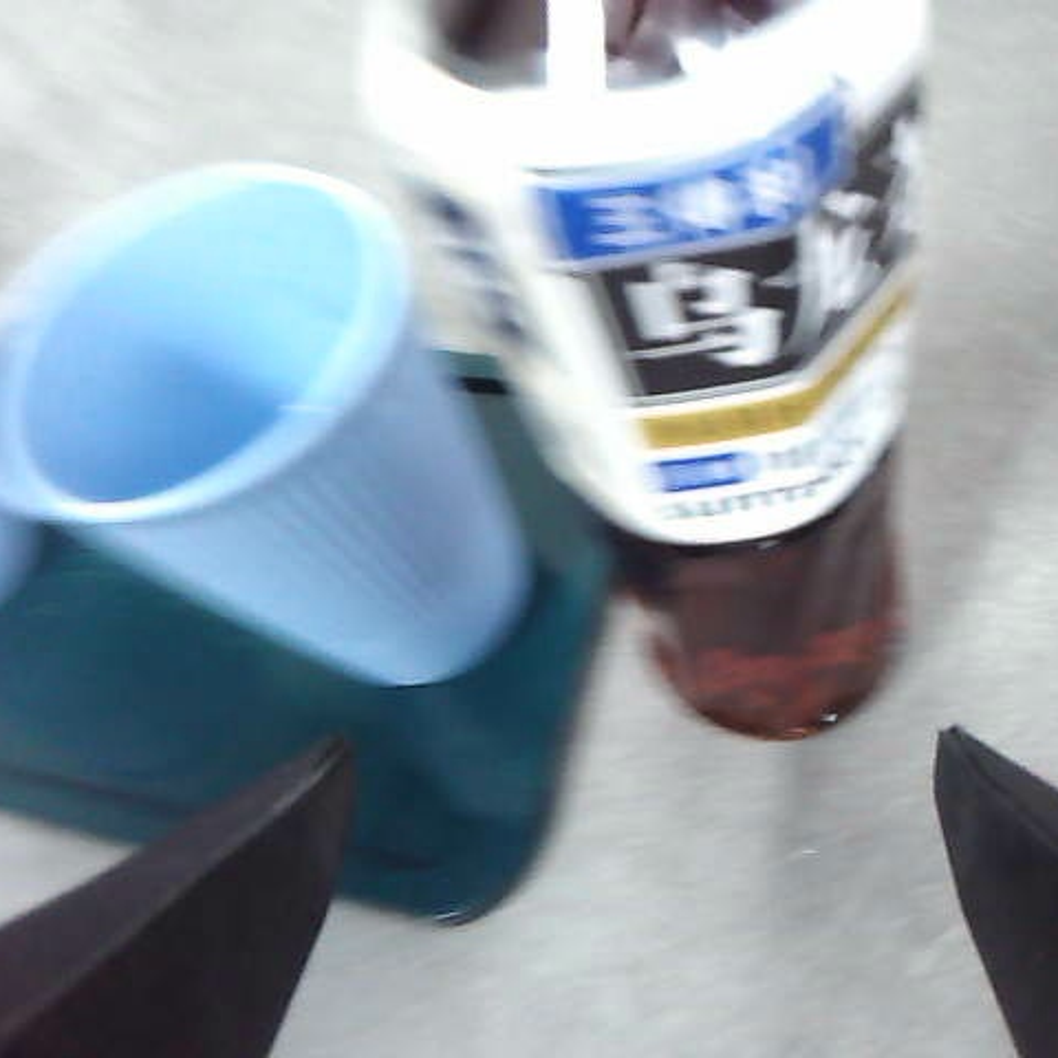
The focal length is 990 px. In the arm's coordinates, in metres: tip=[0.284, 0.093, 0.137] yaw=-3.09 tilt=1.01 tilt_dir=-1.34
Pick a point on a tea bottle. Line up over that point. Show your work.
Tea bottle: pixel (735, 355)
Where the gripper would land: (787, 968)
Gap right in the picture ≈ 0.017 m (measured in the arm's xy plane; from this camera angle, the point appears left of the landing spot)
Gap up in the picture ≈ 0.040 m
Picture right, in the arm's axes = (cos(yaw), sin(yaw)) = (cos(-3.09), sin(-3.09)) = (-0.999, -0.052)
Picture up, in the arm's axes = (-sin(yaw), cos(yaw)) = (0.052, -0.999)
Move = gap right * picture right + gap up * picture up = 0.017 * (-0.999, -0.052) + 0.040 * (0.052, -0.999) = (-0.015, -0.041) m
Target = tip + move = (0.284, 0.093) + (-0.015, -0.041) = (0.269, 0.052) m
Distance to move = sqrt((-0.015)^2 + (-0.041)^2) = 0.044 m
Lined up already (within 0.02 m)? 0.044 >= 0.02, so no
